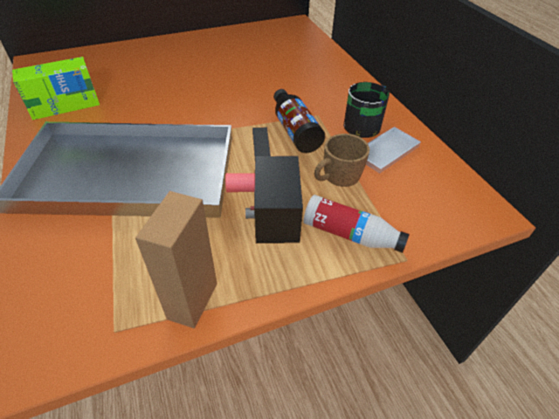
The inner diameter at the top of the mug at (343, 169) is 6.7 centimeters.
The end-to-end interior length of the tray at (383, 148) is 11.7 centimeters.
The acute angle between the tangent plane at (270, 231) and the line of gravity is 0°.
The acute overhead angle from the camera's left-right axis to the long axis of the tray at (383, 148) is 41°.
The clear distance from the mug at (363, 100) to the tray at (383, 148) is 1.3 centimeters.
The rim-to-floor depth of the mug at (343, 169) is 5.9 centimeters.
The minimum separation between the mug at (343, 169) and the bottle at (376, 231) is 4.7 centimeters.
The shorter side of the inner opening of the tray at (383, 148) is 5.9 centimeters.
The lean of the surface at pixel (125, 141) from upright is 90°.
